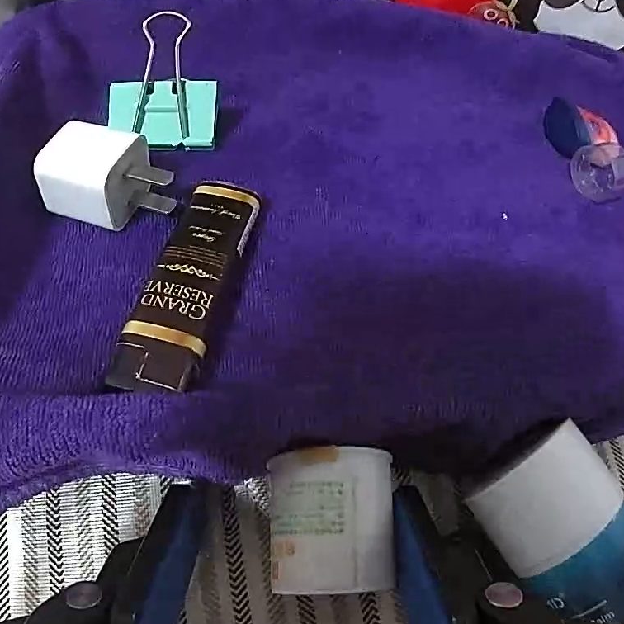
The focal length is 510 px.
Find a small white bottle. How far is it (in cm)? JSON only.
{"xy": [332, 523], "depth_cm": 10.1}
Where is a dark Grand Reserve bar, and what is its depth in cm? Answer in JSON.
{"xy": [183, 288], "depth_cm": 13.4}
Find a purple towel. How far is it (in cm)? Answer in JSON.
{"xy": [385, 259], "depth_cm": 16.2}
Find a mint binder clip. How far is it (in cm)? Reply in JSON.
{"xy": [164, 106], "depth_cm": 16.5}
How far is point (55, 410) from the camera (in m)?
0.092
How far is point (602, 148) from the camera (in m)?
0.185
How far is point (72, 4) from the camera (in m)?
0.172
